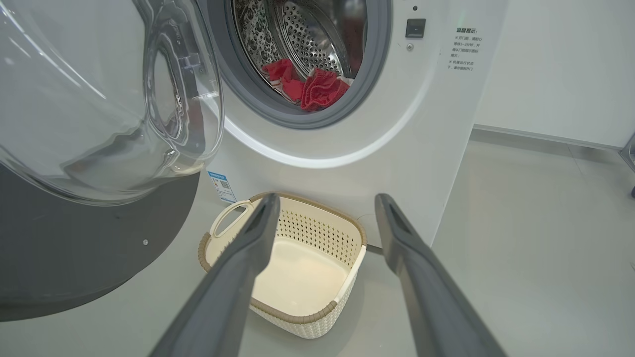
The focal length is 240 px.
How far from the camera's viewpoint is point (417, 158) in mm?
397

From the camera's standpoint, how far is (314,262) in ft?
1.952

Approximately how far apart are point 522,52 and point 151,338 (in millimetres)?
1265

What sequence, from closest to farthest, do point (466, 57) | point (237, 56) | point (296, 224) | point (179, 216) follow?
point (466, 57)
point (179, 216)
point (237, 56)
point (296, 224)

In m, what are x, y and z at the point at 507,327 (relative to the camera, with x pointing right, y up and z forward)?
(0.369, -0.254, 0.451)

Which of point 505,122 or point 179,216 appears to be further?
point 505,122

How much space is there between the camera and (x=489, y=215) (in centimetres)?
68.0

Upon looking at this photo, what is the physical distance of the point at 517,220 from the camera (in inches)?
25.86

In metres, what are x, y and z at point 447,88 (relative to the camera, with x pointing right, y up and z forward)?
(0.174, 0.145, 0.318)

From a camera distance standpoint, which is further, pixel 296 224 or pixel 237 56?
pixel 296 224

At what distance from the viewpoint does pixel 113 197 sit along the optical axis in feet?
0.800

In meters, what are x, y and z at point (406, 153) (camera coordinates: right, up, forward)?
(0.149, 0.072, 0.399)

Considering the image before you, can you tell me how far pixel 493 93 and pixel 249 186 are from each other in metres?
0.893

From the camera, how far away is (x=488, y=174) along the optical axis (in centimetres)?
82.6

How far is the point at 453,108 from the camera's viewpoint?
33.1cm

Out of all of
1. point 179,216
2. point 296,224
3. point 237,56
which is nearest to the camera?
point 179,216

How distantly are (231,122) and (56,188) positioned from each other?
36.9cm

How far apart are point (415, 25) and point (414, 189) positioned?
0.251 m

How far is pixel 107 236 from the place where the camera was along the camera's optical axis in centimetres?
25.0

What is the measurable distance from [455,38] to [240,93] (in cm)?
37.7

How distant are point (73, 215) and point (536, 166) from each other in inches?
47.03

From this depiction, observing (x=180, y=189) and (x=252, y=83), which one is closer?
(x=180, y=189)

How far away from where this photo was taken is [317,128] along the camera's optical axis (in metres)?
0.460
